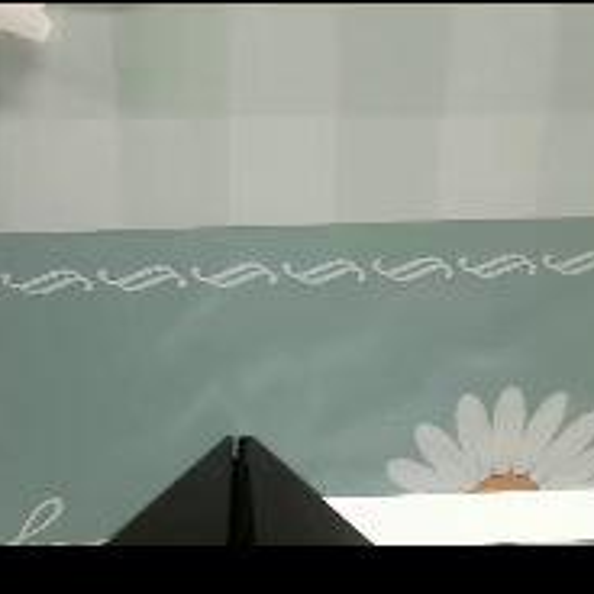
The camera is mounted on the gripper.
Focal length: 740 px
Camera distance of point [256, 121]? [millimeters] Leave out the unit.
273
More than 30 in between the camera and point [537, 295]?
No
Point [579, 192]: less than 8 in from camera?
No
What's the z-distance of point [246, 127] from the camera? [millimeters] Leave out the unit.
273
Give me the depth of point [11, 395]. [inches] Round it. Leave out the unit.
11
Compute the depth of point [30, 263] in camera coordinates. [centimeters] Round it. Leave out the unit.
27
